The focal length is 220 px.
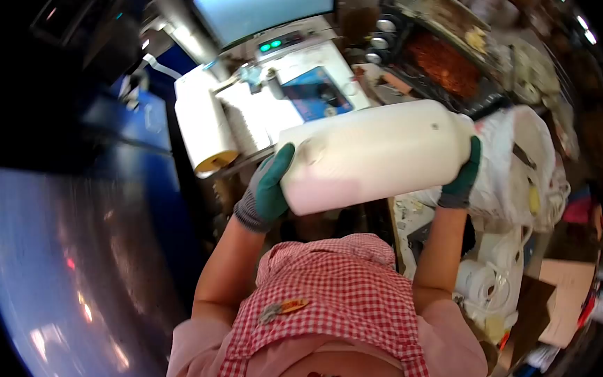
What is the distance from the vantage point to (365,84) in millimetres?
933

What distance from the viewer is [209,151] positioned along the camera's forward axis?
0.628 meters

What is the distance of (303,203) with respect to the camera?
342mm

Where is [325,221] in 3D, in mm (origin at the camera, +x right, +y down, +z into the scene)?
(165, 222, 1438)

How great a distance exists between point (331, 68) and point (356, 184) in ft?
2.424

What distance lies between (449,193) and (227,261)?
422mm

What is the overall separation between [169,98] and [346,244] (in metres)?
0.997

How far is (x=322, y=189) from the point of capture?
32.1 cm

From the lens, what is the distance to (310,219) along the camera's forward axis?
1454mm

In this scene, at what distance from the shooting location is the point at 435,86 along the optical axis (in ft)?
1.964

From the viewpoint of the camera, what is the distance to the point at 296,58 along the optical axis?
857mm

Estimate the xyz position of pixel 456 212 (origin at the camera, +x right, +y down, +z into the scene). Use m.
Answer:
(0.298, 0.044, 0.333)

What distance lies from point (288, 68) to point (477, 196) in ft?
2.927

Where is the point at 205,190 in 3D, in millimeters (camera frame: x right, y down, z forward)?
(-775, 13, 1609)

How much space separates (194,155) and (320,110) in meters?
0.510

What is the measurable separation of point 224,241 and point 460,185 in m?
0.441

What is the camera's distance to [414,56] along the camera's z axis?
1.966 feet

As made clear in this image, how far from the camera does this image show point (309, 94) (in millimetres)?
846
